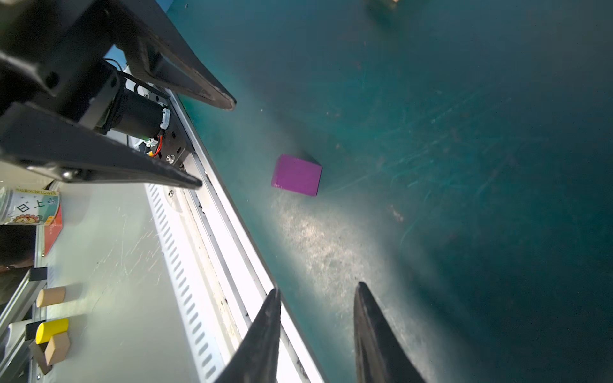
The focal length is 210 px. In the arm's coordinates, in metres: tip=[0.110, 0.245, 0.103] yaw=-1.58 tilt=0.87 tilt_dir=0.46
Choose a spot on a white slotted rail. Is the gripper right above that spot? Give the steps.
White slotted rail: at (212, 232)
Spot straight below the gripper: (360, 272)
Error right in the picture ≈ -0.186 m
Error up in the picture ≈ 0.034 m
Picture right, in the arm's axes = (cos(yaw), sin(yaw)) = (cos(-1.58), sin(-1.58)) = (-0.009, -1.000)
Picture up, in the arm's axes = (-sin(yaw), cos(yaw)) = (1.000, -0.009)
Move = error right × picture right + error up × picture up = -0.186 × (-0.009, -1.000) + 0.034 × (1.000, -0.009) = (0.036, 0.186) m
New position = tip + move = (0.110, 0.245) + (0.036, 0.186) = (0.146, 0.431) m
Distance to move = √(0.036² + 0.186²) = 0.189 m
Lined up (within 0.02 m)? 0.189 ≥ 0.02, so no
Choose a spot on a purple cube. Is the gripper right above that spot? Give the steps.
Purple cube: at (296, 175)
Spot straight below the gripper: (360, 272)
Error right in the picture ≈ -0.050 m
Error up in the picture ≈ 0.081 m
Picture right, in the arm's axes = (cos(yaw), sin(yaw)) = (cos(-1.58), sin(-1.58)) = (-0.009, -1.000)
Picture up, in the arm's axes = (-sin(yaw), cos(yaw)) = (1.000, -0.009)
Move = error right × picture right + error up × picture up = -0.050 × (-0.009, -1.000) + 0.081 × (1.000, -0.009) = (0.081, 0.049) m
New position = tip + move = (0.110, 0.245) + (0.081, 0.049) = (0.191, 0.294) m
Distance to move = √(0.081² + 0.049²) = 0.095 m
Lined up (within 0.02 m)? 0.095 ≥ 0.02, so no
